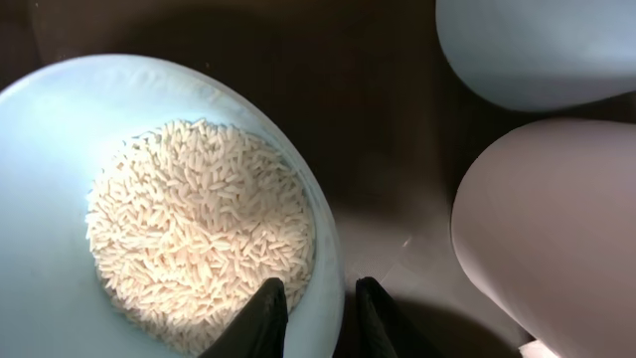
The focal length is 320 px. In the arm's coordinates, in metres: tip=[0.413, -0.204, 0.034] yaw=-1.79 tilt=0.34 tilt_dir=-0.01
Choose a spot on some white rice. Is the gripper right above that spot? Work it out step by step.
White rice: pixel (200, 229)
Going straight down, the gripper lands at: (324, 251)
Error right in the image ≈ -0.048 m
Error up in the image ≈ 0.011 m
Image right, in the arm's axes = (cos(yaw), sin(yaw)) = (cos(-1.79), sin(-1.79)) = (-0.217, -0.976)
Image up, in the arm's axes = (-sin(yaw), cos(yaw)) = (0.976, -0.217)
Move = error right × image right + error up × image up = -0.048 × (-0.217, -0.976) + 0.011 × (0.976, -0.217) = (0.021, 0.044) m
Target = tip + move = (0.413, -0.204) + (0.021, 0.044) = (0.434, -0.160) m
Distance to move = √(0.021² + 0.044²) = 0.049 m
Lined up (within 0.02 m)? 0.049 ≥ 0.02, so no
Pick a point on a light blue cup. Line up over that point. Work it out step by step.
Light blue cup: pixel (537, 50)
Going straight down, the gripper lands at: (324, 251)
Error right in the image ≈ 0.054 m
Error up in the image ≈ 0.068 m
Image right, in the arm's axes = (cos(yaw), sin(yaw)) = (cos(-1.79), sin(-1.79)) = (-0.217, -0.976)
Image up, in the arm's axes = (-sin(yaw), cos(yaw)) = (0.976, -0.217)
Move = error right × image right + error up × image up = 0.054 × (-0.217, -0.976) + 0.068 × (0.976, -0.217) = (0.055, -0.067) m
Target = tip + move = (0.413, -0.204) + (0.055, -0.067) = (0.468, -0.271) m
Distance to move = √(0.055² + (-0.067)²) = 0.087 m
Lined up already (within 0.02 m)? 0.087 ≥ 0.02, so no
